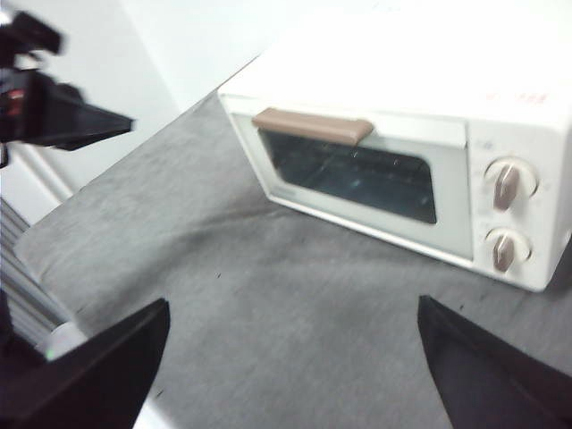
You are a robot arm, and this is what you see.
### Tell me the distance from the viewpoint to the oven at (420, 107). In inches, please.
12.5 inches.

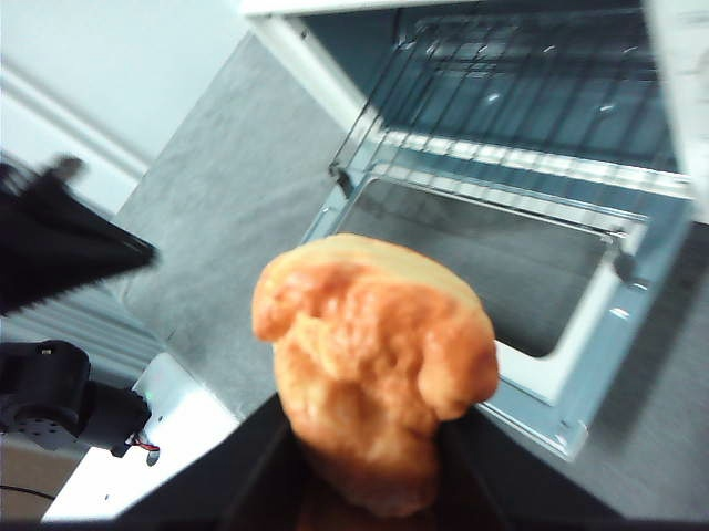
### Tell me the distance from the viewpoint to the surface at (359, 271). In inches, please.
3.6 inches.

